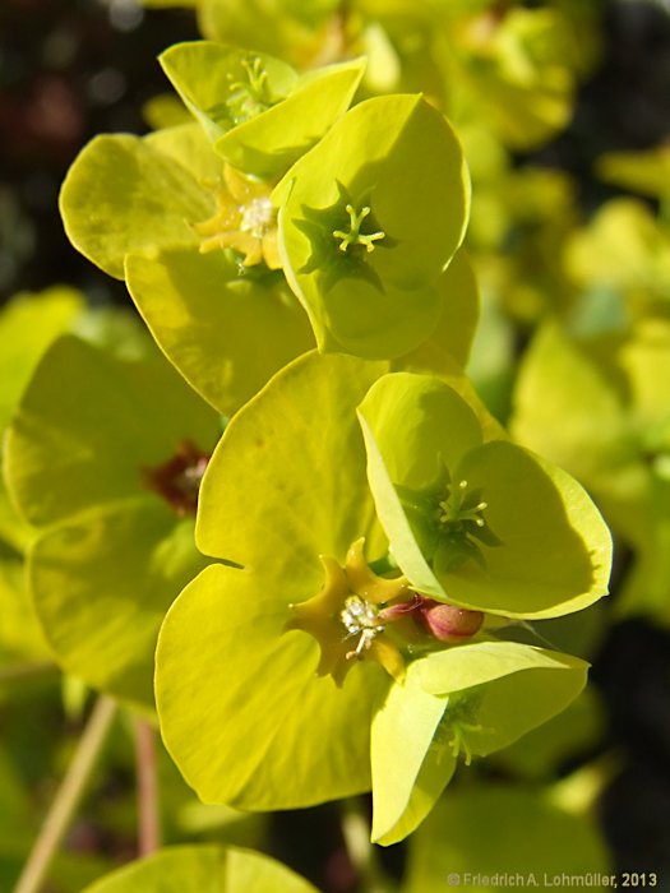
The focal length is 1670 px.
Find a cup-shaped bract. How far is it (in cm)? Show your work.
Location: (172, 264)
Endpoints: (101, 137), (267, 379)
Span in the image = sqrt((267 - 101)^2 + (379 - 137)^2) = 293 px
Real span: about 1.4 cm
Distance = focal length * real span / span in the image = 1670 * 1.4 / 293 = 8.0 cm
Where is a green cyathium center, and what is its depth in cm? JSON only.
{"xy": [342, 240], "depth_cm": 7.6}
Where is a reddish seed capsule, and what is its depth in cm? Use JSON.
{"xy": [449, 620], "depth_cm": 7.2}
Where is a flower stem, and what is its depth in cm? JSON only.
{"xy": [147, 789], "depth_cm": 10.3}
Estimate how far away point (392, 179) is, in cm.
7.6
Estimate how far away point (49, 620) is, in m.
0.086
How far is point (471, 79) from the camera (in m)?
0.121
